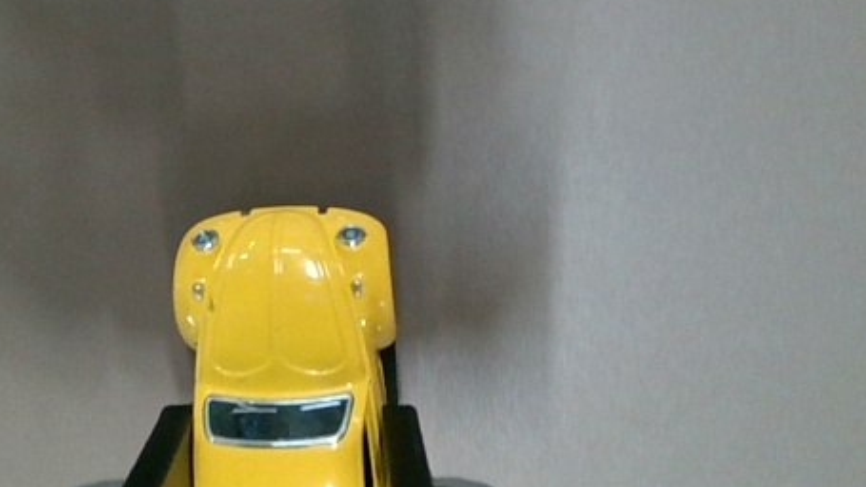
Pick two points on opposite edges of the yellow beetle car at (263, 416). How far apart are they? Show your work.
Real size: about 3.4 cm
Opposite edges: (196, 416), (379, 416)
Apparent size = 379 - 196 = 183 px
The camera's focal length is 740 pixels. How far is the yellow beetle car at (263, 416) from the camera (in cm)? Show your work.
Distance = focal length * real size / apparent size = 740 * 3.4 / 183 = 13.7 cm
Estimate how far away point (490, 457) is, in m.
0.173
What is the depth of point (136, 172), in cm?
16.8
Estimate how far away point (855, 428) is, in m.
0.167
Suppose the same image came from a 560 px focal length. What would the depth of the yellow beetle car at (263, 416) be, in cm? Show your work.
Distance = focal length * real size / apparent size = 560 * 3.4 / 183 = 10.4 cm
